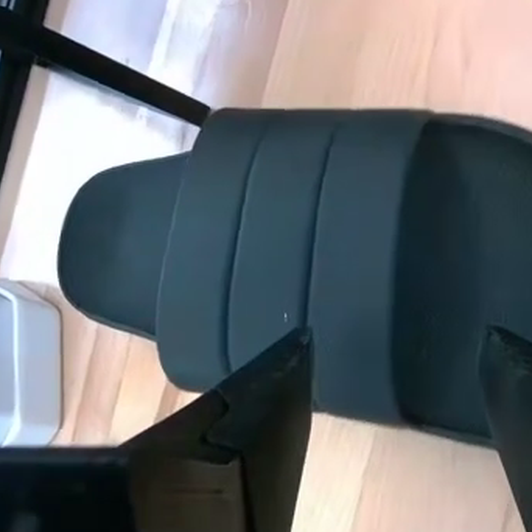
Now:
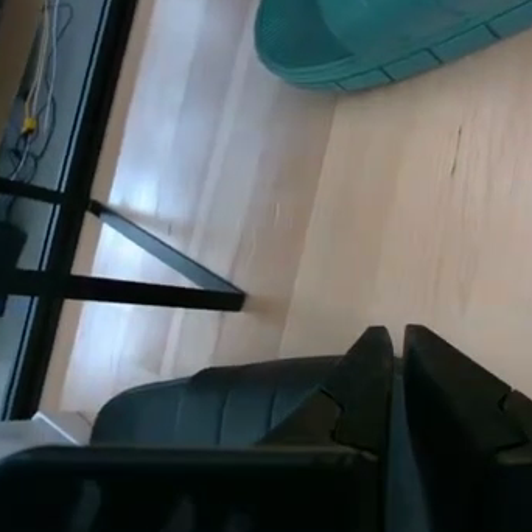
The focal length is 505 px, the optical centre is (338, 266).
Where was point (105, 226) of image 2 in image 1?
[53, 69]
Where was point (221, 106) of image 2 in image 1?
out of view
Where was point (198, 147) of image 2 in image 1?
out of view
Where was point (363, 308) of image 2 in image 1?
[347, 90]
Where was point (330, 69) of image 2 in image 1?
out of view
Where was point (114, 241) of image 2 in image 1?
[63, 83]
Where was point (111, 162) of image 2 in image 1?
[63, 1]
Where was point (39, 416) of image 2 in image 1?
out of view
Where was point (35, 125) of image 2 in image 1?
out of view
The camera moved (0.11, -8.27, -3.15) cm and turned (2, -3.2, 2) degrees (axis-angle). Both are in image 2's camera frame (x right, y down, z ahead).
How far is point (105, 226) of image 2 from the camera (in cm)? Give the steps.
Same point in image 1: (53, 69)
Lens distortion: small
Corrected for the turn = (53, 69) rotated by (-2, 3.2, -2) degrees = (86, 104)
Shift in y = 104 - 226 = -122 px
Pixels from centre = 104 - 266 = -162 px
Depth = (focal length * move down - pixels from centre * move ahead) / shift = (505 * (-8.27) - (-162) * (-3.15)) / (-122) = (-4176.35 - 510.3) / (-122) = -4686.65 / (-122) = 38.4 cm
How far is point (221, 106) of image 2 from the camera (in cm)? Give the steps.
Same point in image 1: out of view, so can't triangulate
Depth ≈ 32.2 cm
